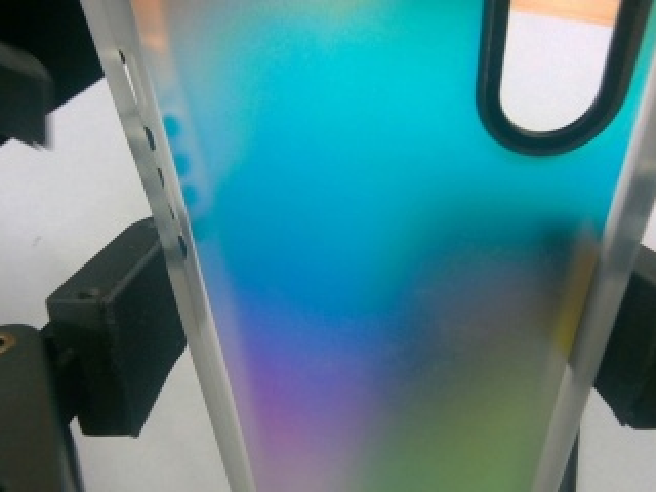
viewer distance to point (337,222): 2.6 inches
lens-to-point (300,300) distance: 2.8 inches
point (505,201) distance to camera: 2.4 inches
camera range to point (329,277): 2.7 inches
3D distance between point (58,316) and point (468,353): 2.6 inches
depth at point (148,378): 3.1 inches
point (58,316) camera distance: 2.7 inches
